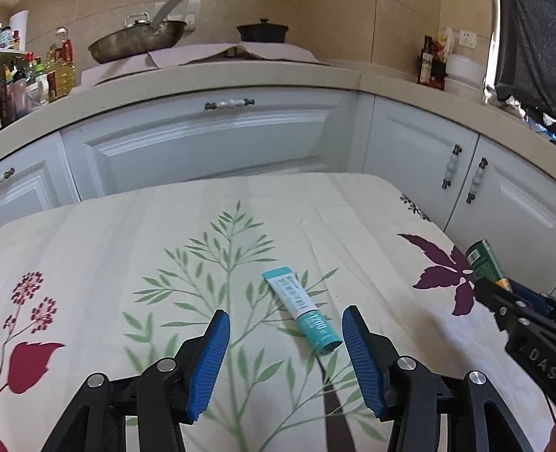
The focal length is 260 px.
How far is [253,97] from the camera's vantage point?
0.558 meters

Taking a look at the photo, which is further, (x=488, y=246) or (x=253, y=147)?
(x=253, y=147)

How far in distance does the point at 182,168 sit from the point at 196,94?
177 millimetres

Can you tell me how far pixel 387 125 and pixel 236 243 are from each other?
61.3 cm

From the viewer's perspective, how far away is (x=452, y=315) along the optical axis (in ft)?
0.568

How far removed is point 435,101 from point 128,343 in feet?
2.291

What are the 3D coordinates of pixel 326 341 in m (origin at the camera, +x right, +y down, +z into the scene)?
(0.030, 0.072, 0.146)

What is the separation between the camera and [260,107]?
0.586 meters

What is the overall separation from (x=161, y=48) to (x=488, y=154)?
0.874m

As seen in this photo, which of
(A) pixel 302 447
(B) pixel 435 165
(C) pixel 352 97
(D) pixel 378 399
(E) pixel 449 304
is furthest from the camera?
(C) pixel 352 97

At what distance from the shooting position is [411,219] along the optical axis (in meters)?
0.294

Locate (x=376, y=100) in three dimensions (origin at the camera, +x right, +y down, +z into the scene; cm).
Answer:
(28.3, -37.4, 64.4)

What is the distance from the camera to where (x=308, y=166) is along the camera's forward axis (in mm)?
760

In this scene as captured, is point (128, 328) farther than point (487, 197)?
No

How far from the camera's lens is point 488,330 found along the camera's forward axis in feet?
0.508

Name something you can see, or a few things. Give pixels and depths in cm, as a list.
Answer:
- teal tube [303,309]: 17.1 cm

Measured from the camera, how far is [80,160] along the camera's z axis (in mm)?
424

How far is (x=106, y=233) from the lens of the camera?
0.255 meters
